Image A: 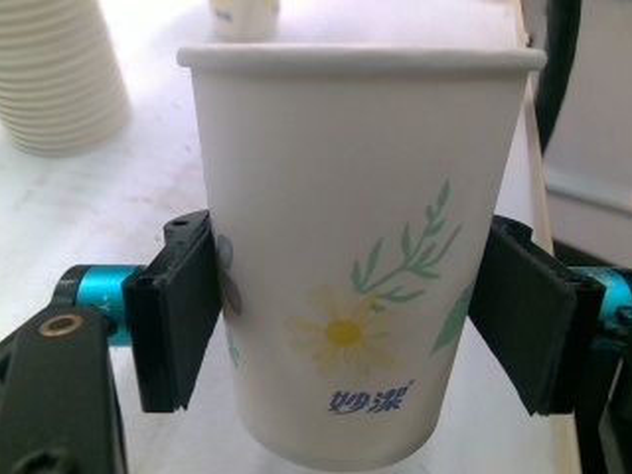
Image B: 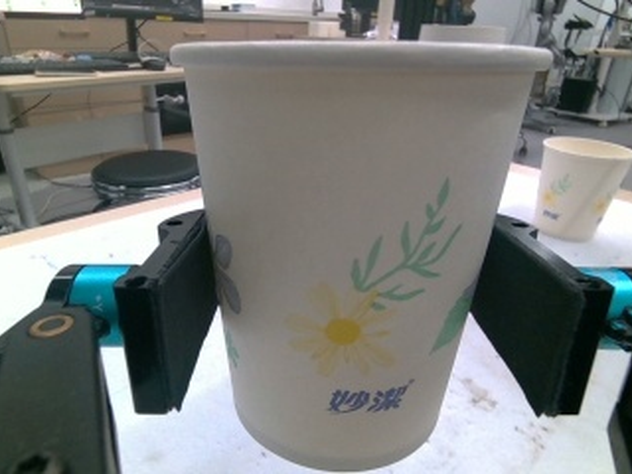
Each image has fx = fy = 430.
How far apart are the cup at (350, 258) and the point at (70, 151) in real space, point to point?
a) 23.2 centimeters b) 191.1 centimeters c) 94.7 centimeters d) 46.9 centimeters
b)
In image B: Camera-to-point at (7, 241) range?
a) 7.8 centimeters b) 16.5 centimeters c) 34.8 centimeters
c)
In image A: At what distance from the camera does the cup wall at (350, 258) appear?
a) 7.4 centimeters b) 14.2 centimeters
a)
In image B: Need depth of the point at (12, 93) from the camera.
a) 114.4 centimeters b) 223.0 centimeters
a)
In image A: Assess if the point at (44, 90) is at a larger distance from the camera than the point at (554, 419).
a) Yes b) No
a)
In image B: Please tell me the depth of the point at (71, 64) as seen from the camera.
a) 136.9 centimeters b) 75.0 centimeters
a)
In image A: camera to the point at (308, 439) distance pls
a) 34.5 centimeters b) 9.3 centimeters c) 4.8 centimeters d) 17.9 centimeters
b)
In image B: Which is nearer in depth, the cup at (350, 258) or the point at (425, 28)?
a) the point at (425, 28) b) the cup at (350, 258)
b)
